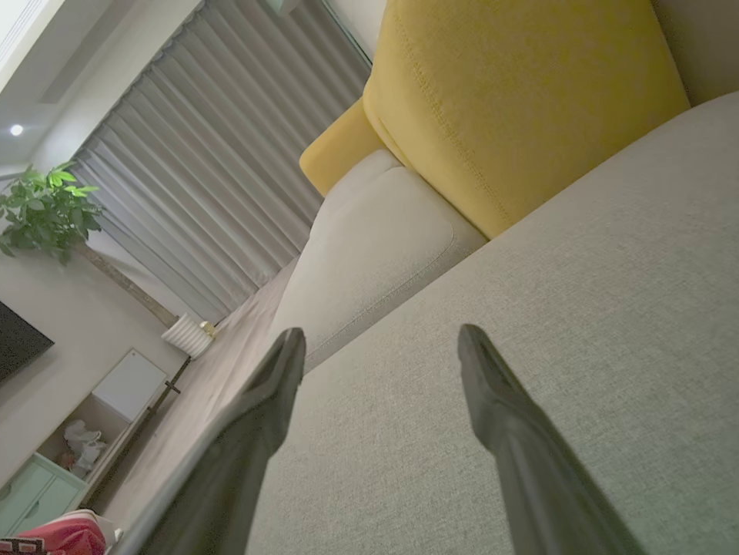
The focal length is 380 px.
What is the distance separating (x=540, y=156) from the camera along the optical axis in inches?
20.41

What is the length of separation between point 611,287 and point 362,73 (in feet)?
12.068

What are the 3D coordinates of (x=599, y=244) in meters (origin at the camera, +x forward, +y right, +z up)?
(0.302, 0.184, 0.026)

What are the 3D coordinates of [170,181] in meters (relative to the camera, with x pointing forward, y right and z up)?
(3.783, -1.933, 0.927)

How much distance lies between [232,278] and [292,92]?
76.46 inches

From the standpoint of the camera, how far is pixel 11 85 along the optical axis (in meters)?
2.870

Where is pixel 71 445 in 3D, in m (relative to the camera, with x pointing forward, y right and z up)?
(2.278, -1.871, -1.051)

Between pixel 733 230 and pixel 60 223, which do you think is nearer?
pixel 733 230

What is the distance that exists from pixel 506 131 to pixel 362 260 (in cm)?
37.9

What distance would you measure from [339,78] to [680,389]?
12.498ft

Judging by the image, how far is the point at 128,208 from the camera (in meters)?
3.873

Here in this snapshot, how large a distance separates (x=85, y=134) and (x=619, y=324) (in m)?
4.576

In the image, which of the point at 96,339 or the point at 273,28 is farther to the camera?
the point at 273,28

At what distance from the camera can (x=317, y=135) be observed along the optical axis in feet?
12.021

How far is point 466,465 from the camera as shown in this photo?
223mm

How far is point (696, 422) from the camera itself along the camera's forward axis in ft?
0.536

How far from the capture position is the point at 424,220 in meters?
0.778

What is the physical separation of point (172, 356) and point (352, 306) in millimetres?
3408

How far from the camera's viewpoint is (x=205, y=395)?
7.677ft

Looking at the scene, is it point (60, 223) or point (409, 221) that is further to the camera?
point (60, 223)

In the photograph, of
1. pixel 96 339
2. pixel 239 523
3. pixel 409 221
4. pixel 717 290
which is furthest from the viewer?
pixel 96 339

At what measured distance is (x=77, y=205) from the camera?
3094 millimetres

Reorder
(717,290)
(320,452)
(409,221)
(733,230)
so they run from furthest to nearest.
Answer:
(409,221), (320,452), (733,230), (717,290)
